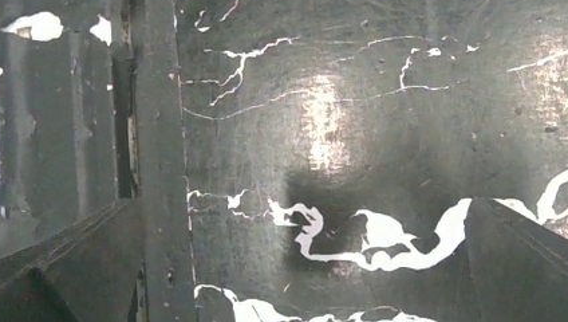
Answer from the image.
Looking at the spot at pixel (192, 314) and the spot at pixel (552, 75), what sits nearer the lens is the spot at pixel (552, 75).
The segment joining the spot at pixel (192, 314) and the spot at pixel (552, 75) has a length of 0.17 meters.
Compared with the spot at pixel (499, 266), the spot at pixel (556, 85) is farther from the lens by 0.08 meters.
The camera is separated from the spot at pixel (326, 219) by 0.22 meters.
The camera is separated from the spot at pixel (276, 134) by 0.23 meters.
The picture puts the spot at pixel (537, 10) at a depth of 0.20 meters.
